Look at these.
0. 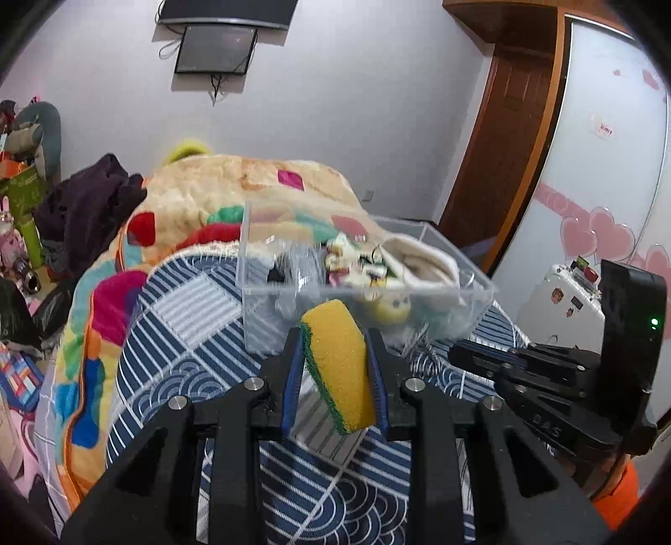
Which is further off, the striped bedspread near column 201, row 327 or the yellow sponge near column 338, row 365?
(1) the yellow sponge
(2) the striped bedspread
2
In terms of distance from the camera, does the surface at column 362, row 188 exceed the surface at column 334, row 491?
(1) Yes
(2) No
1
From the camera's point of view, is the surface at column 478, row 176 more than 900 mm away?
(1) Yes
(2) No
1
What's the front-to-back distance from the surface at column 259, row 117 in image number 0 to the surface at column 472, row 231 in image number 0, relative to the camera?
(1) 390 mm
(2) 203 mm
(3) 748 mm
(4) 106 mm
3
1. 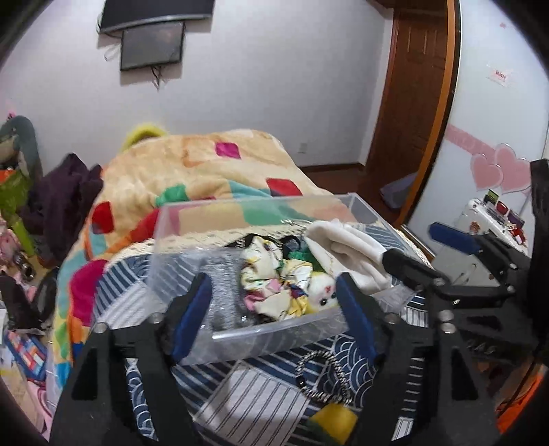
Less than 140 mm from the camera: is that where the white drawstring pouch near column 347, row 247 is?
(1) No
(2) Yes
1
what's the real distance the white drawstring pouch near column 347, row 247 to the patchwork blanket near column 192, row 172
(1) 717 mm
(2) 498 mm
2
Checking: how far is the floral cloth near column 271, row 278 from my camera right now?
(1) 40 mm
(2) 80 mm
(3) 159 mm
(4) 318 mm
3
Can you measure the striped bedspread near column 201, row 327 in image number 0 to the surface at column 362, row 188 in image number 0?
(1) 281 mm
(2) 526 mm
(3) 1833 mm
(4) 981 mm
3
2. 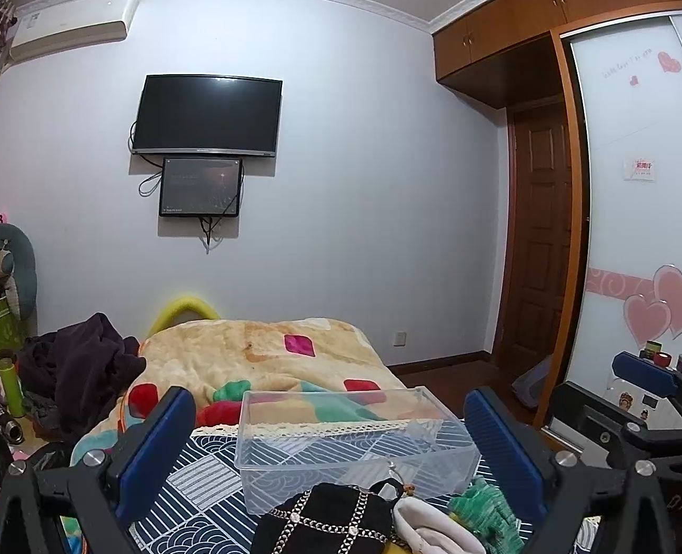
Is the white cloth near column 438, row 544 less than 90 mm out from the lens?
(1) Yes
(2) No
2
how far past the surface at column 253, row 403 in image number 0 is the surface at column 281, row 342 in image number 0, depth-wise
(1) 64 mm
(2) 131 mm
2
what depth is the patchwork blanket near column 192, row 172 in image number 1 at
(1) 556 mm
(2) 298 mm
1
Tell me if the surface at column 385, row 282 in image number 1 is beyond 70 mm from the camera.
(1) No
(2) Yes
2
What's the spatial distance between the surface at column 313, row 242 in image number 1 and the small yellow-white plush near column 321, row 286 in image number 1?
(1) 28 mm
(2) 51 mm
2
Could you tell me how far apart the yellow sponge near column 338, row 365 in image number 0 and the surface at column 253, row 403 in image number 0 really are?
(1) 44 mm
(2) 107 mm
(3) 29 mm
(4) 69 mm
1
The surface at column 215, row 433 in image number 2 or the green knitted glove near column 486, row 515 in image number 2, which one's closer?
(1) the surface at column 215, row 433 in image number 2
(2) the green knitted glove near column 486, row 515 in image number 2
2
